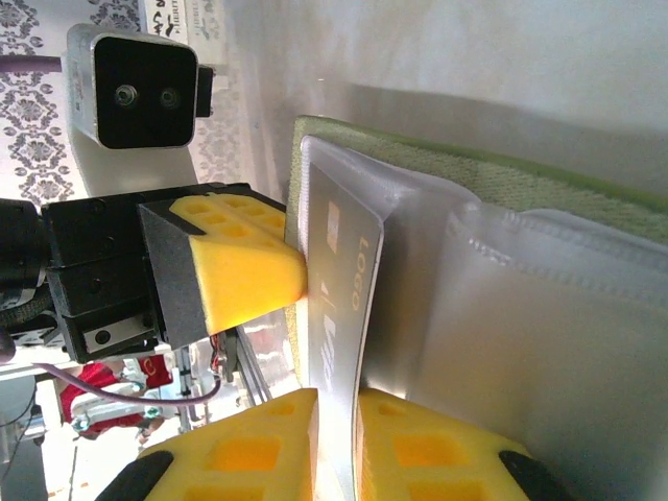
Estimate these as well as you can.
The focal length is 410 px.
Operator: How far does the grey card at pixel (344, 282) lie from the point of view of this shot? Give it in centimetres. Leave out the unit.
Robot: 10.6
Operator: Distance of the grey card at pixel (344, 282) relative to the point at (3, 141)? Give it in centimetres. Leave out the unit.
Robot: 69.1
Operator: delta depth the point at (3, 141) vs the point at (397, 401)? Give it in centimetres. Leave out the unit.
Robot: 49.8
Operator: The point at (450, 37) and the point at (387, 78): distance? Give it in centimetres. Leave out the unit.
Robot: 2.6
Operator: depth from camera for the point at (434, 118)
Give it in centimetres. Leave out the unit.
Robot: 9.6
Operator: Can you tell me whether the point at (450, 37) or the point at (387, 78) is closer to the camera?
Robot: point at (450, 37)
